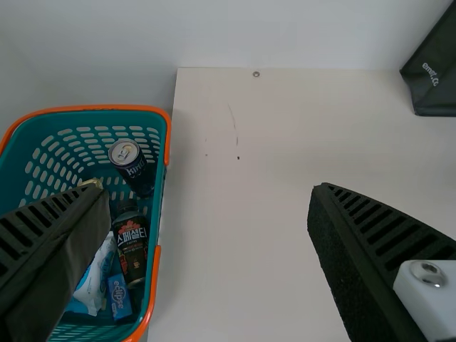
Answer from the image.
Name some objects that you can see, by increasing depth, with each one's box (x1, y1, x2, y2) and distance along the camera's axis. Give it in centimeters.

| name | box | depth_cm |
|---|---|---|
| white blue plastic packet | [66, 232, 117, 316] | 47.8 |
| black beverage can | [108, 139, 155, 198] | 48.9 |
| blue small box | [108, 274, 133, 321] | 50.2 |
| black beverage can | [113, 200, 150, 289] | 51.2 |
| teal plastic basket | [0, 105, 171, 342] | 51.5 |
| black bag | [400, 1, 456, 116] | 52.3 |

